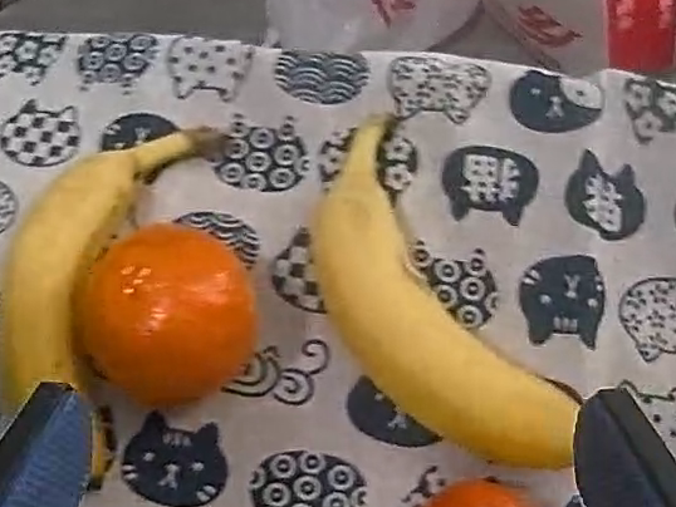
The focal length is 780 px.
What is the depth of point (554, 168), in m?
0.300
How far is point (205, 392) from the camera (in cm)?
26.1
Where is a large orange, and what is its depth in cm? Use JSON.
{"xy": [170, 303], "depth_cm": 25.5}
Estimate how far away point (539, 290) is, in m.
0.289
